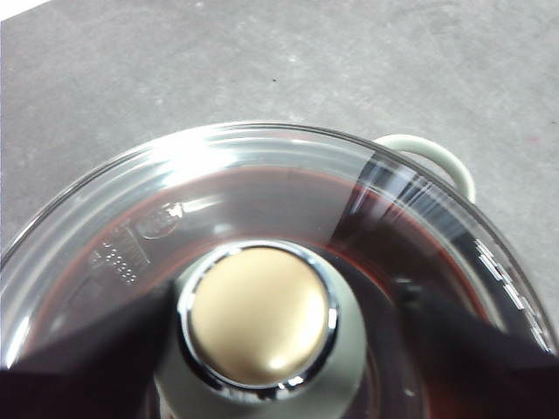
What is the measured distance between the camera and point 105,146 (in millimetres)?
378

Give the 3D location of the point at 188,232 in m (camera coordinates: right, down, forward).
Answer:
(-0.054, 0.012, 0.219)

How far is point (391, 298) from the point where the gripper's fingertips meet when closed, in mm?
97

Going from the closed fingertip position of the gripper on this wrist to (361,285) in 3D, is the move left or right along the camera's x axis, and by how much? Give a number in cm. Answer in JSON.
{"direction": "right", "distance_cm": 4.1}

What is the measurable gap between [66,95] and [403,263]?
0.386m

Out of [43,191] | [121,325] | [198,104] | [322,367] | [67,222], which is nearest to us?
[121,325]

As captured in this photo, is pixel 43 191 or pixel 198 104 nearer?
pixel 43 191

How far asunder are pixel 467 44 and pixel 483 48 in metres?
0.018

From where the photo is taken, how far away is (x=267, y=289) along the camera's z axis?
0.117 metres

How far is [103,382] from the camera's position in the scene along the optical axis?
8.7cm

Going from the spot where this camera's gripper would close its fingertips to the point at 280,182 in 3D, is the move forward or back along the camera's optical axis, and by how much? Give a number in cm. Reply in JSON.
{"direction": "forward", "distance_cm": 8.6}

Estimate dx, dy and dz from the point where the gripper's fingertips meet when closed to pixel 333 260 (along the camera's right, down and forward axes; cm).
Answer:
(2.7, 0.1, 8.9)

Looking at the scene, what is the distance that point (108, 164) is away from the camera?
0.207 m

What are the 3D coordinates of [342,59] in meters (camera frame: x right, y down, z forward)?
(0.064, -0.171, 0.451)

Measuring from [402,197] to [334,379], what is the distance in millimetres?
115

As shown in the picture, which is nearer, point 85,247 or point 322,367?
point 322,367

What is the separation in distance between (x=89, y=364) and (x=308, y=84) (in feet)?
1.284

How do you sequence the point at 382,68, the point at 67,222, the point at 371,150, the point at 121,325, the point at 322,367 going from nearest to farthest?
the point at 121,325, the point at 322,367, the point at 67,222, the point at 371,150, the point at 382,68

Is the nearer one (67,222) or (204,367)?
(204,367)

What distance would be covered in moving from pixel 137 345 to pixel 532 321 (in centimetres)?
16.1

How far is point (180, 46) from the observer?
0.456 metres

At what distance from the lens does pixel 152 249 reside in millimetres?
213

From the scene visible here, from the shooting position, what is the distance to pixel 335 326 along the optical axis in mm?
116

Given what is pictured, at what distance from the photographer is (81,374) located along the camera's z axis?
7.9cm

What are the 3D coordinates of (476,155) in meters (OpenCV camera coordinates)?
(0.185, -0.053, 0.387)

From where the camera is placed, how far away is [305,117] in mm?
405

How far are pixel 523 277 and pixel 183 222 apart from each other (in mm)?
169
